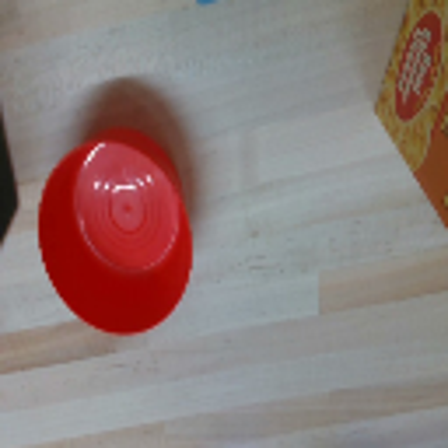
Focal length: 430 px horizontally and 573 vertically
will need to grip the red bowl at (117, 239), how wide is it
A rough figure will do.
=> 11 centimetres
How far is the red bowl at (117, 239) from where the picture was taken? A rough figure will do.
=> 35 centimetres
